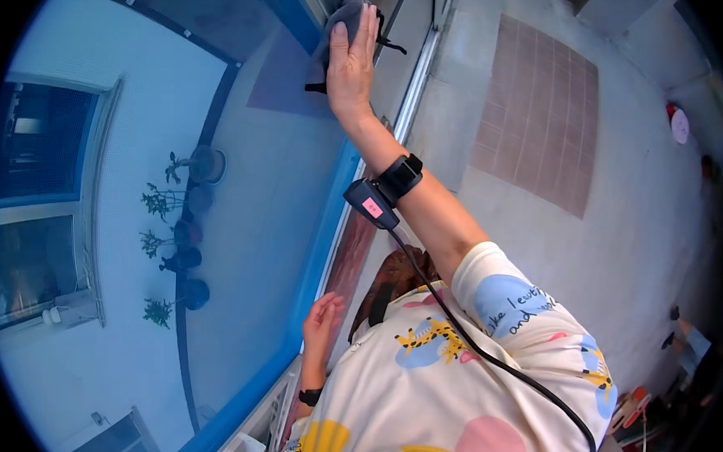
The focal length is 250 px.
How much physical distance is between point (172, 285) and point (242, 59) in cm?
161.5

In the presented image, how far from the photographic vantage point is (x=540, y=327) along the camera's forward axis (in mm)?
168

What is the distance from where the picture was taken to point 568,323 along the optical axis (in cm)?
15.5

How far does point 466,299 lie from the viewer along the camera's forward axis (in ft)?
0.850

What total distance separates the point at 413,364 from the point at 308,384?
256 mm

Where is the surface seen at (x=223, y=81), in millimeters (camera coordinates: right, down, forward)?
(-881, -914, 1242)

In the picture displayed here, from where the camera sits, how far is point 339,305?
49.9cm

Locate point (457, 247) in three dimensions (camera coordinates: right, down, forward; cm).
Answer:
(11.8, 2.6, 29.5)

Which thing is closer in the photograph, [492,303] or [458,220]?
[492,303]

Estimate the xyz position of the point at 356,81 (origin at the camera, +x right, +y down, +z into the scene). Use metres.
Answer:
(-0.005, -0.152, 0.236)

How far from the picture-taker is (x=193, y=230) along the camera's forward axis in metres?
1.385

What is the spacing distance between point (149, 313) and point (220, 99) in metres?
1.431

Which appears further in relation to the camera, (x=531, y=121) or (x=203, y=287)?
(x=203, y=287)

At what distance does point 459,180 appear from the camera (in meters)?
1.264

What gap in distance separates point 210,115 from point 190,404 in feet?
8.703

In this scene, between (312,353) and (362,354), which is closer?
(362,354)

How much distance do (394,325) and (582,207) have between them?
5.354ft

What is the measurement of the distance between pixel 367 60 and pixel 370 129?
84mm

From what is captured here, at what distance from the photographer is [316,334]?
42.8 cm

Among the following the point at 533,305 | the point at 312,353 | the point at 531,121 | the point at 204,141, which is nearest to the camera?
the point at 533,305

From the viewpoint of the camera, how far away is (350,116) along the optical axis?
0.258m

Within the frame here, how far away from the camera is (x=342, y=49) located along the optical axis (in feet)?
0.719

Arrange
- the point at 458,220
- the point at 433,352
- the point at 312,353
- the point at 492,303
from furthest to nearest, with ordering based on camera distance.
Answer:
the point at 312,353 > the point at 458,220 > the point at 433,352 > the point at 492,303
